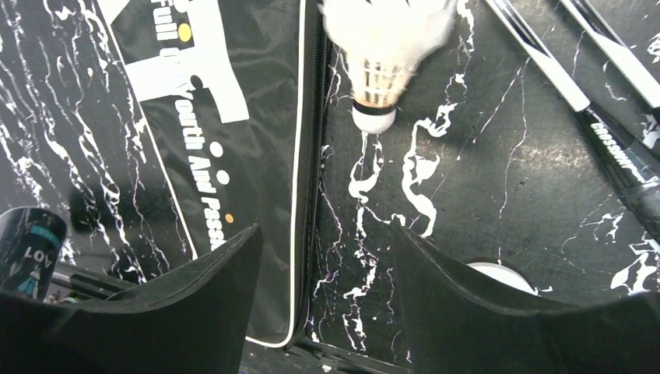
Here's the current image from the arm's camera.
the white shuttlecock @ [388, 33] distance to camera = 172 mm
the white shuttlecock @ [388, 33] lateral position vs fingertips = Right 31 mm
